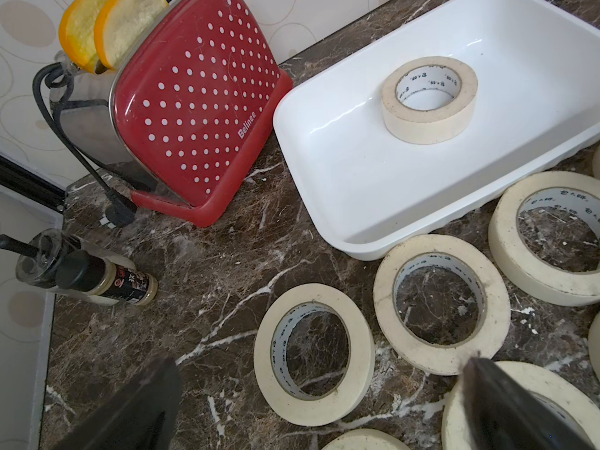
gripper-frame offset to the red polka-dot toaster ... Left 13.9 centimetres; up 4.7 centimetres; forward 30.6 centimetres
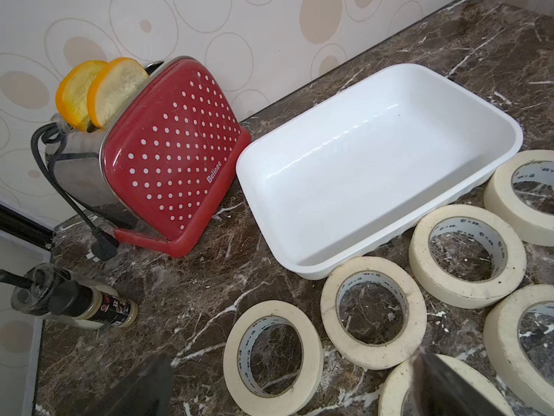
gripper-frame offset to the red polka-dot toaster ... Left 16.5 centimetres; up 1.9 centimetres; forward 30.6 centimetres
